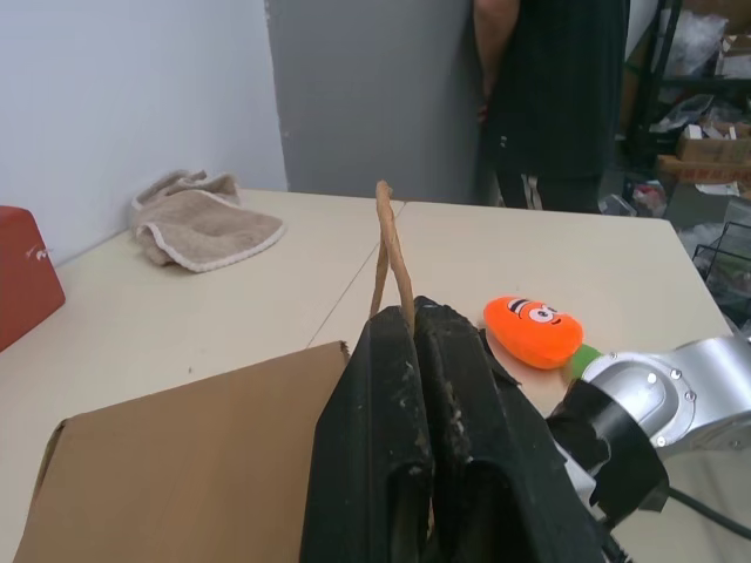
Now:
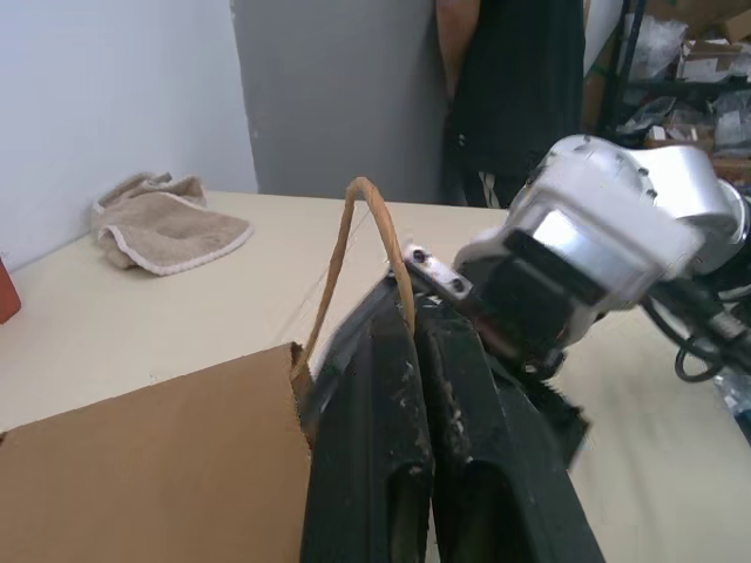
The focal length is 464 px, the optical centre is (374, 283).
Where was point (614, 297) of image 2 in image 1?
moved
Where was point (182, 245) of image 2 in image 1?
[217, 243]
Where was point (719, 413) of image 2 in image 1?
out of view
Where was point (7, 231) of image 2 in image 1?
[51, 227]
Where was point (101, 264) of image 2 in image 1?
[139, 260]
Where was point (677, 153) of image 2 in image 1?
moved
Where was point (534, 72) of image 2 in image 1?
[569, 70]
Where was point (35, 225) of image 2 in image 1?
[77, 222]
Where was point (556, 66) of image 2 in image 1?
[592, 64]
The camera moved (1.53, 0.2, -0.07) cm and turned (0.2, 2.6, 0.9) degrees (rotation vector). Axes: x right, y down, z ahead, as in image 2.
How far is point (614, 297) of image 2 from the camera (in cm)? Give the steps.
Match in image 1: it moved, so can't triangulate
Depth: about 13.5 cm
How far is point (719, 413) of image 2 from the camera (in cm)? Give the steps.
Match in image 1: out of view, so can't triangulate
Depth: about 33.8 cm
